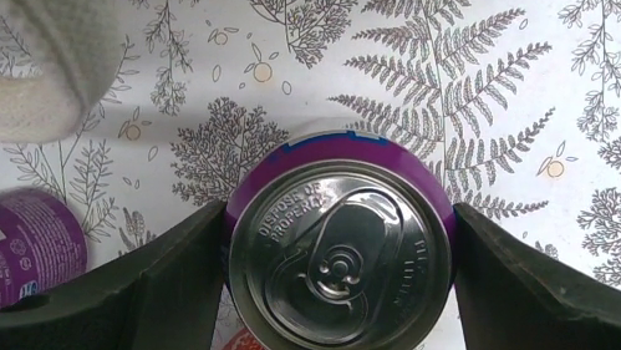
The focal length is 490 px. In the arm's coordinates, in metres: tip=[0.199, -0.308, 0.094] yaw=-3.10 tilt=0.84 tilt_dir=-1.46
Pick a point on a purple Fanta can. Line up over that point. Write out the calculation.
Purple Fanta can: pixel (18, 242)
Going straight down, the gripper lands at: (338, 210)
Offset right in the image ≈ -0.138 m
Offset up in the image ≈ -0.021 m
Image right, in the arm's axes = (cos(yaw), sin(yaw)) = (cos(-3.10), sin(-3.10)) = (-0.999, -0.042)
Image up, in the arm's axes = (-sin(yaw), cos(yaw)) = (0.042, -0.999)
Move = offset right × image right + offset up × image up = -0.138 × (-0.999, -0.042) + (-0.021) × (0.042, -0.999) = (0.137, 0.027) m
Goal = tip + move = (0.199, -0.308) + (0.137, 0.027) = (0.336, -0.281) m
Length of the move = √(0.137² + 0.027²) = 0.140 m
Lined up before the move (within 0.02 m)? 0.140 ≥ 0.02, so no
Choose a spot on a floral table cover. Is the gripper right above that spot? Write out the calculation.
Floral table cover: pixel (543, 99)
Going straight down, the gripper lands at: (338, 210)
Offset right in the image ≈ 0.085 m
Offset up in the image ≈ 0.039 m
Image right, in the arm's axes = (cos(yaw), sin(yaw)) = (cos(-3.10), sin(-3.10)) = (-0.999, -0.042)
Image up, in the arm's axes = (-sin(yaw), cos(yaw)) = (0.042, -0.999)
Move = offset right × image right + offset up × image up = 0.085 × (-0.999, -0.042) + 0.039 × (0.042, -0.999) = (-0.083, -0.043) m
Goal = tip + move = (0.199, -0.308) + (-0.083, -0.043) = (0.116, -0.351) m
Length of the move = √((-0.083)² + (-0.043)²) = 0.093 m
Lined up (within 0.02 m)? 0.093 ≥ 0.02, so no
